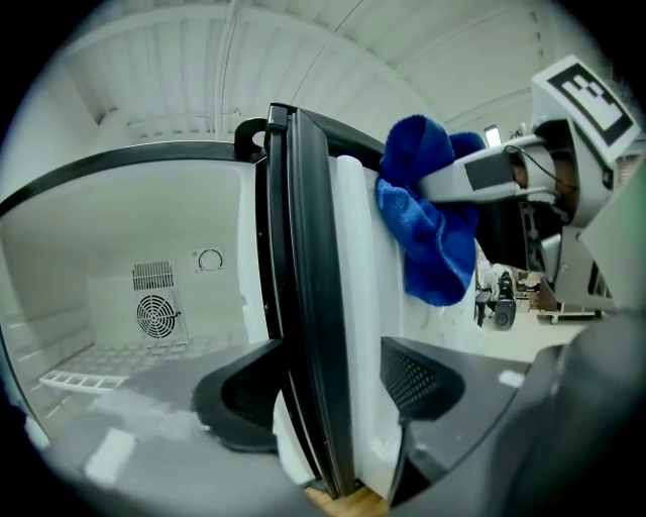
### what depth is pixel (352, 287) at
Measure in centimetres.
Around 8.6 cm.

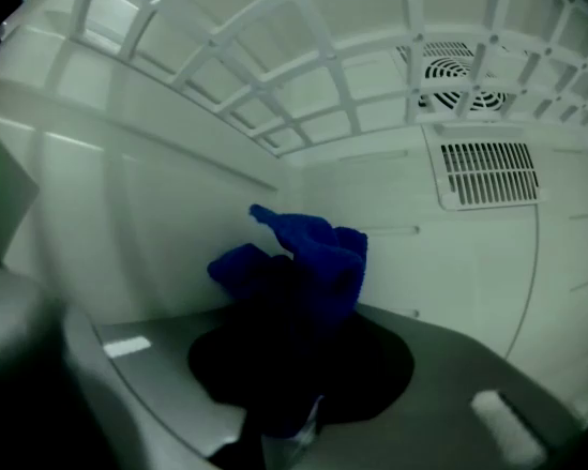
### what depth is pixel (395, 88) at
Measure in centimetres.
Around 5.1 cm.

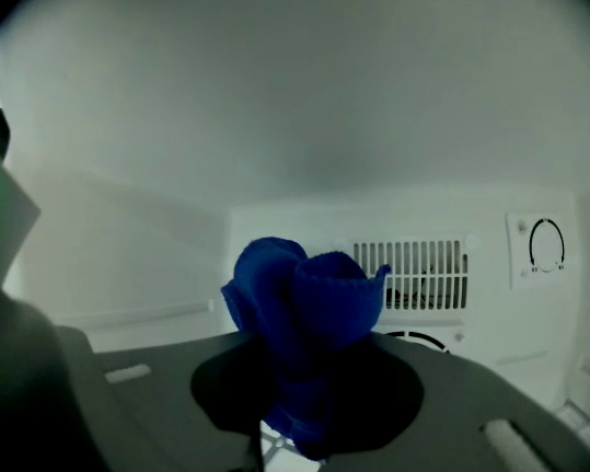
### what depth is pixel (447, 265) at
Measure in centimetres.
Around 8.1 cm.

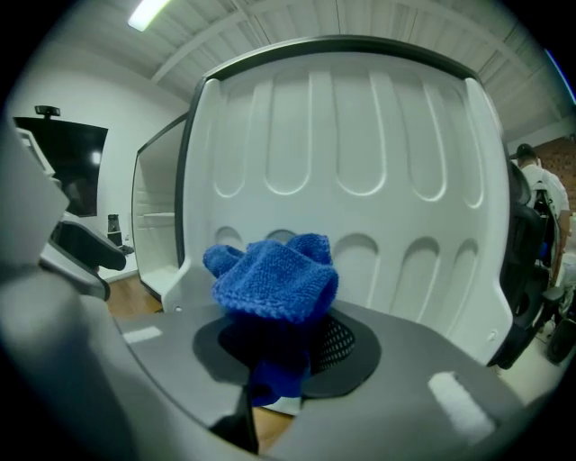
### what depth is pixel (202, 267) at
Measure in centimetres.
Around 13.1 cm.

